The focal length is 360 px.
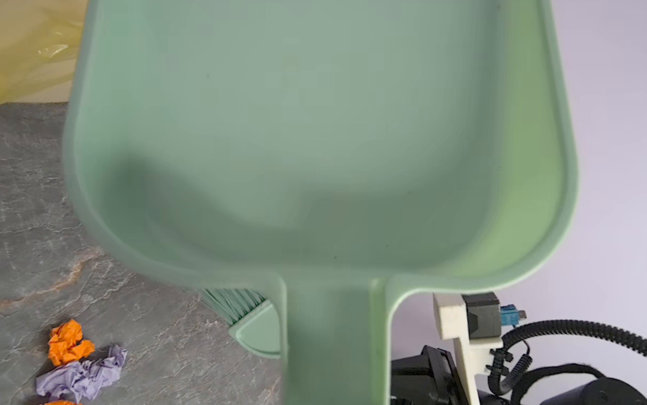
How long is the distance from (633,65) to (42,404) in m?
0.966

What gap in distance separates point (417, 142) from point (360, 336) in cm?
7.4

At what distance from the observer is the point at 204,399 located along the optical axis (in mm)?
416

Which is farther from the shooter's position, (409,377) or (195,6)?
(409,377)

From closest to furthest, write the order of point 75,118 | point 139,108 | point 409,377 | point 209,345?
point 75,118 → point 139,108 → point 409,377 → point 209,345

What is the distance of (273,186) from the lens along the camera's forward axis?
12.6cm

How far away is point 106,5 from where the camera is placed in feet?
0.362

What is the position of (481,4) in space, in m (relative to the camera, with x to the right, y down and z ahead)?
(0.059, -0.068, 0.141)

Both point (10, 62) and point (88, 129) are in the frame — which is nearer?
point (88, 129)

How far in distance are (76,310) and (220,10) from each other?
31.7 cm

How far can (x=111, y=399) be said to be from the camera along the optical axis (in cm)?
33.4

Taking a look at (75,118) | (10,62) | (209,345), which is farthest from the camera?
(209,345)

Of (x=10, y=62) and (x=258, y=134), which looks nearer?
(x=258, y=134)

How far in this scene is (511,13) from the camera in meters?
0.138

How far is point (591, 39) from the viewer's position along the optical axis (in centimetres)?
71.0

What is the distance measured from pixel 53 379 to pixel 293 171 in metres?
0.311

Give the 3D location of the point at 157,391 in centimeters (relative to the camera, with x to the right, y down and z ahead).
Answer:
(-17.8, 19.0, 37.3)

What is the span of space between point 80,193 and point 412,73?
111 mm

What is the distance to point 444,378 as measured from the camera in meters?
0.299

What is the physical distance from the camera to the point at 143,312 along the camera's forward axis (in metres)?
0.381

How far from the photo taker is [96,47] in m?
0.104

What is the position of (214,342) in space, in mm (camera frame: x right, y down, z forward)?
(-139, 168, 449)

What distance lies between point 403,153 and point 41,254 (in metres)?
0.339
